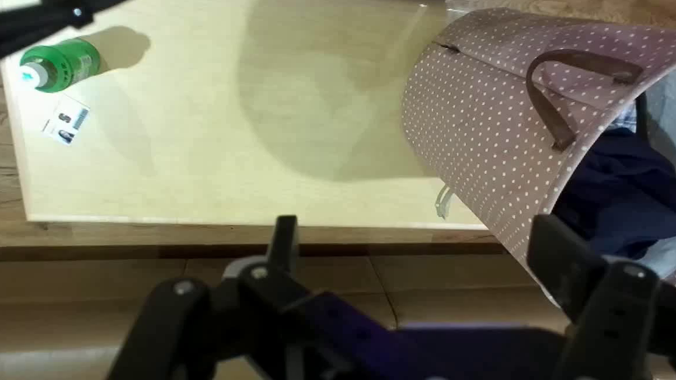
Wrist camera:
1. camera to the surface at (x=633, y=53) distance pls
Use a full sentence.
From the viewpoint of this photo, the surface at (x=633, y=53) is 48.6 cm away.
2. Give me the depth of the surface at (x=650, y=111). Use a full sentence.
The z-distance from the camera to the surface at (x=650, y=111) is 73.0 cm.
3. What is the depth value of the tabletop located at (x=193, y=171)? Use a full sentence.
Seen from the camera, the tabletop located at (x=193, y=171) lies at a depth of 88.3 cm.
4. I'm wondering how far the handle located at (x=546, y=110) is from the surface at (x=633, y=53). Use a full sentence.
The real-world distance between the surface at (x=633, y=53) and the handle located at (x=546, y=110) is approximately 10.5 cm.
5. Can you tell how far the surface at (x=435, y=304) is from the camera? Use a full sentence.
In camera coordinates, the surface at (x=435, y=304) has a depth of 130.9 cm.
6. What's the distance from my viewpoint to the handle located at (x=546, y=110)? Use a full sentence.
The distance from the camera to the handle located at (x=546, y=110) is 51.8 cm.
